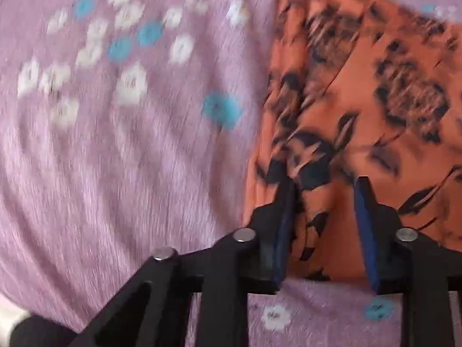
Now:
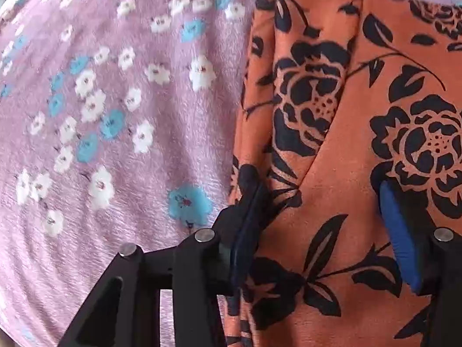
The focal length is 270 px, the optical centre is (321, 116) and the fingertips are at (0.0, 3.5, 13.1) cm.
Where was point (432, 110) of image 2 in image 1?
[408, 86]
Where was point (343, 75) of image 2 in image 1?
[354, 37]
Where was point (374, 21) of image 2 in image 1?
[376, 11]
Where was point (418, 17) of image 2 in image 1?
[405, 16]
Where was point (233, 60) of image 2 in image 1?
[263, 11]
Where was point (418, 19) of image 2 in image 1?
[405, 18]
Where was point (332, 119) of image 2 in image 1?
[348, 64]
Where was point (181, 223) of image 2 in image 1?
[212, 123]
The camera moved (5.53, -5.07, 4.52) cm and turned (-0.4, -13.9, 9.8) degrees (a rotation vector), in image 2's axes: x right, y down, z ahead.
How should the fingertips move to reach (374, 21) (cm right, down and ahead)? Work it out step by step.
Match in image 1: (376, 11)
Lens distortion: small
Without the rotation = (376, 11) rotated by (0.4, 13.9, -9.8) degrees = (428, -14)
Parallax in x = 428 − 374 = 54 px
Pixels from centre = 428 − 321 = 107 px
Depth = (focal length × move right − pixels from centre × move ahead) ÷ parallax = (270 × 5.53 − 107 × 4.52) ÷ 54 = (1493.1 − 483.64) ÷ 54 = 1009.46 ÷ 54 = 18.7 cm
Right of the camera ≈ 3.8 cm
Down from the camera ≈ -6.9 cm
From the fingertips = (right, down, depth) − fingertips = (3.8, -6.9, 18.7) − (0.0, 3.5, 13.1) = (3.8, -10.4, 5.6) cm
Would closing now pinch that exact spot? no
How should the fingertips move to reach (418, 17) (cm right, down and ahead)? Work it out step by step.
Match in image 1: (405, 16)
Lens distortion: large, but it mostly cancels out here
Without the rotation = (405, 16) rotated by (0.4, 13.9, -9.8) degrees = (463, -17)
Parallax in x = 463 − 418 = 45 px
Pixels from centre = 463 − 321 = 142 px
Depth = (focal length × move right − pixels from centre × move ahead) ÷ parallax = (270 × 5.53 − 142 × 4.52) ÷ 45 = (1493.1 − 641.84) ÷ 45 = 851.26 ÷ 45 = 18.9 cm
Right of the camera ≈ 7.4 cm
Down from the camera ≈ -7.6 cm
From the fingertips = (right, down, depth) − fingertips = (7.4, -7.6, 18.9) − (0.0, 3.5, 13.1) = (7.4, -11.1, 5.8) cm
Would closing now pinch that exact spot? no
